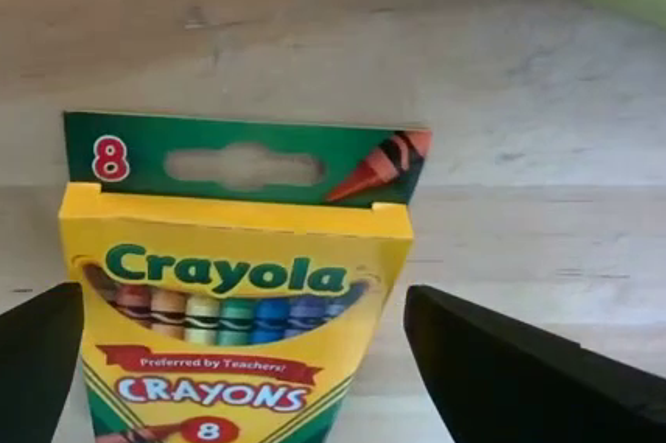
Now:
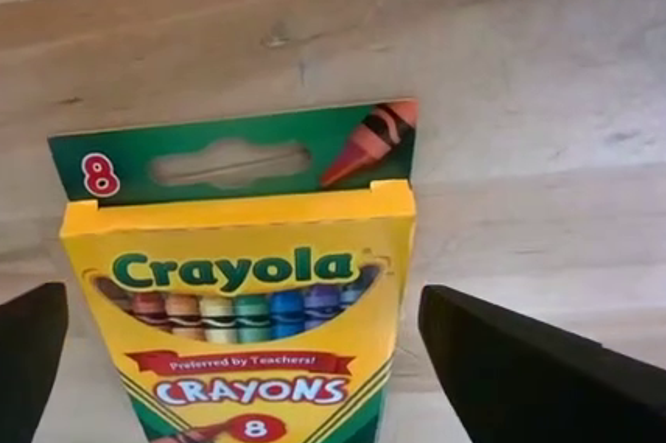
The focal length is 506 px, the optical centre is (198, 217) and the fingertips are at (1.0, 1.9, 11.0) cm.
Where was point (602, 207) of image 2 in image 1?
[491, 223]
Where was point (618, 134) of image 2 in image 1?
[506, 154]
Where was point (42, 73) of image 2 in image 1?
out of view
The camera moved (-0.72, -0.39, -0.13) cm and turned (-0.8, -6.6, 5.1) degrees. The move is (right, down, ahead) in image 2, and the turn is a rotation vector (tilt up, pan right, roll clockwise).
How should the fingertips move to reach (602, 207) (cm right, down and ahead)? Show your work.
In image 1: (491, 223)
Lens distortion: small, but the parallax is too slight for a reliable depth
Depth by eye ≈ 10.1 cm
Right of the camera = (x - centre x) · depth / focal length = (602 - 198) · 10.1 / 506 = 8.1 cm
Down from the camera = (y - centre y) · depth / focal length = (207 - 217) · 10.1 / 506 = -0.2 cm
From the fingertips = (right, down, depth) - fingertips = (8.1, -0.2, 10.1) - (1.0, 1.9, 11.0) = (7.1, -2.1, -0.9) cm
Between the fingers? no
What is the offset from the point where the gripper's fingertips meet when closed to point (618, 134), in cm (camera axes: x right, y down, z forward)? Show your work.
In image 1: (506, 154)
Lens distortion: small, but the parallax is too slight for a reliable depth
Depth by eye ≈ 9.1 cm
Right of the camera = (x - centre x) · depth / focal length = (618 - 198) · 9.1 / 506 = 7.6 cm
Down from the camera = (y - centre y) · depth / focal length = (134 - 217) · 9.1 / 506 = -1.5 cm
From the fingertips = (right, down, depth) - fingertips = (7.6, -1.5, 9.1) - (1.0, 1.9, 11.0) = (6.6, -3.4, -1.9) cm
Between the fingers? no
